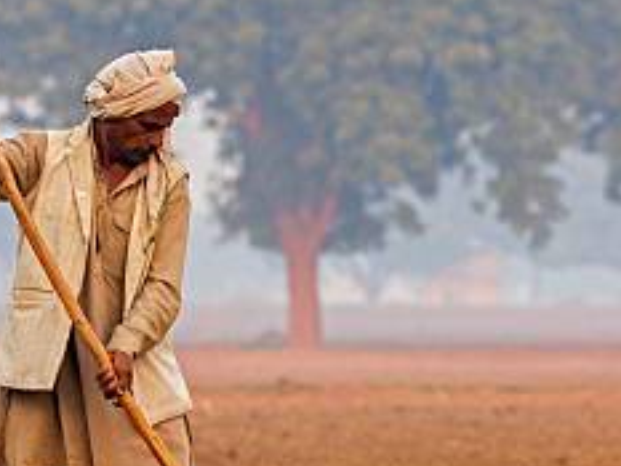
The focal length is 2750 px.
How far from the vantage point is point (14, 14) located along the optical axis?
55.2 m

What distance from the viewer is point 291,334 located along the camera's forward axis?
57662 mm

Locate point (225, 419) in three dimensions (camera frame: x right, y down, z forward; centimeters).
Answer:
(-87, 191, 2831)

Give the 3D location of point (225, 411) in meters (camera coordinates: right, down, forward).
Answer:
(-0.93, 1.94, 30.04)

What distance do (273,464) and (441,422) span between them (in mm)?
6465

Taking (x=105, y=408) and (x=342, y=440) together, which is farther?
(x=342, y=440)

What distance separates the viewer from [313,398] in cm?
3370

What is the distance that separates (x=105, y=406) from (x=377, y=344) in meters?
52.9

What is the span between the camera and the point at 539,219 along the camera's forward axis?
55.8m

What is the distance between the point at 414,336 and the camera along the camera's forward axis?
79.6m

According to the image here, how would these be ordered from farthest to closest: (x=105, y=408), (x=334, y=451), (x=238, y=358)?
(x=238, y=358)
(x=334, y=451)
(x=105, y=408)

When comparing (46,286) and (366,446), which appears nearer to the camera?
(46,286)

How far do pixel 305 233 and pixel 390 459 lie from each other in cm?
3443

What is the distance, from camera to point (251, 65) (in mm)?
53484

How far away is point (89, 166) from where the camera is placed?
801cm

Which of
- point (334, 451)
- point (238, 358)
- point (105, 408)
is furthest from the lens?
point (238, 358)

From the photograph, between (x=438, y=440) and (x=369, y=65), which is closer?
(x=438, y=440)

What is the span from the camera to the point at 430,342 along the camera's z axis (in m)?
69.2

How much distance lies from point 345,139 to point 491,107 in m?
3.45

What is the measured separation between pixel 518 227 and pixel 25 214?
47.2 metres

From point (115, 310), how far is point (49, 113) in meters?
48.6

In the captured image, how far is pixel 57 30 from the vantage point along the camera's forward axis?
54.4m

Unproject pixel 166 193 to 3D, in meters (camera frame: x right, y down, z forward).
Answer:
(-0.42, -0.12, 8.08)
